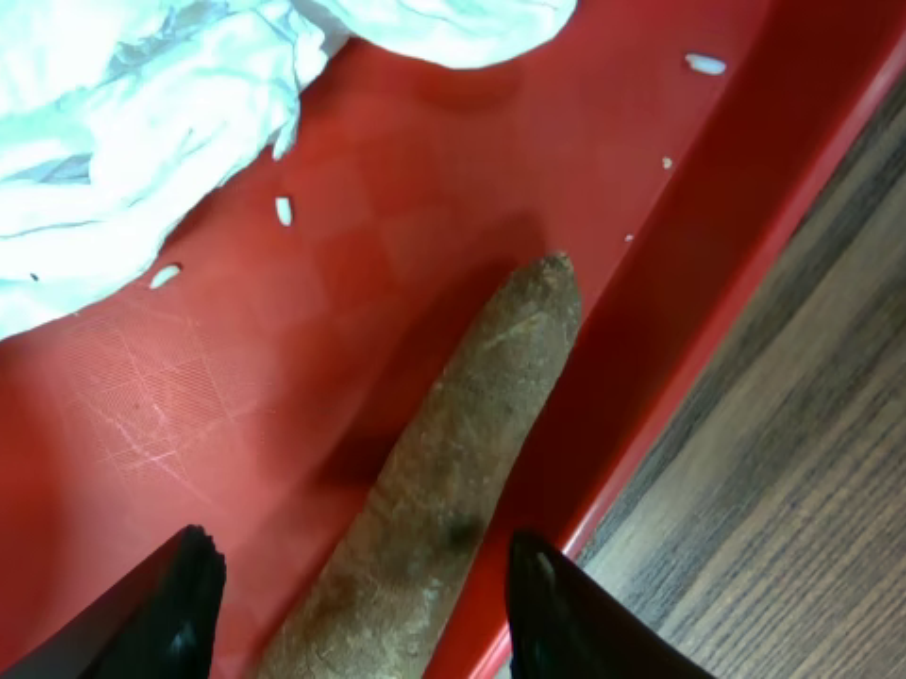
Q: How far does the hand need to go straight ahead to be even with the red serving tray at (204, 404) (cm)?
A: 2.5cm
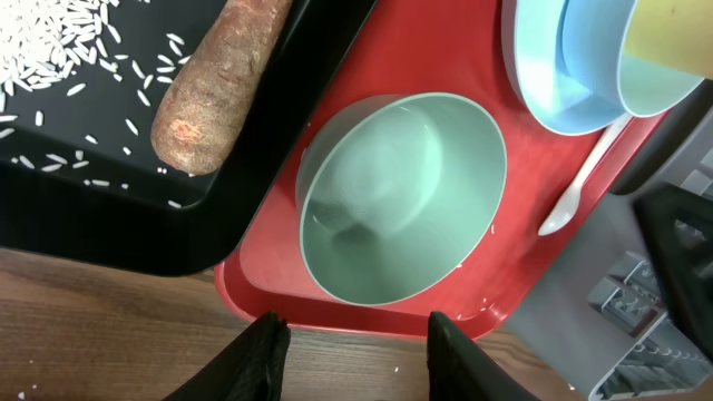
Q: How far does the hand need to go straight ahead to be even with the red serving tray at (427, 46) (cm)?
A: 13.8cm
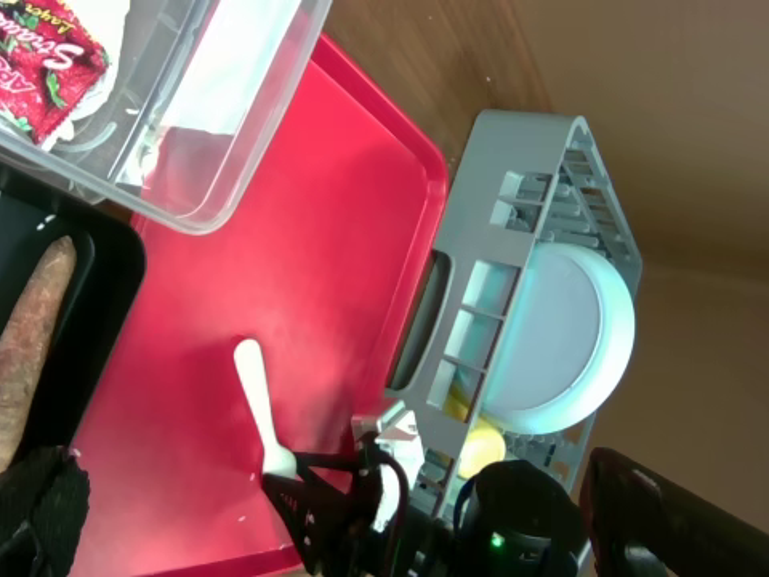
Q: How far does the hand need to go straight ahead to be even with the red wrapper (cm)?
A: 16.6cm
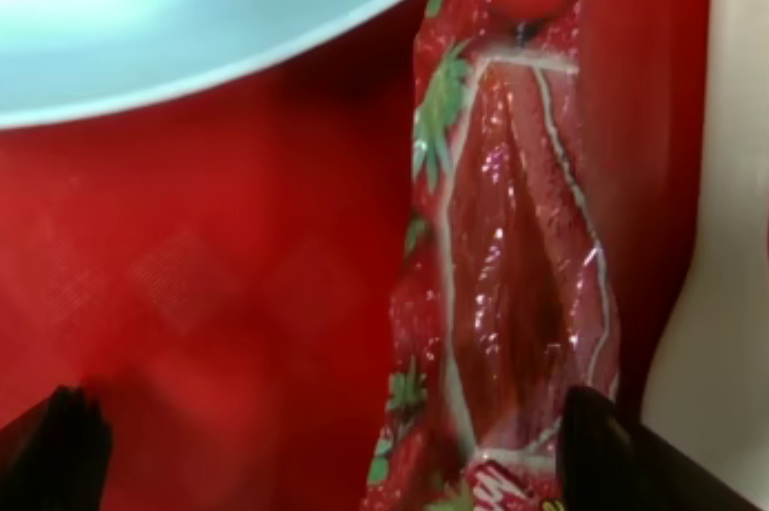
Q: How far does the hand need to go straight ahead to be even with the white spoon (cm)?
A: 1.4cm
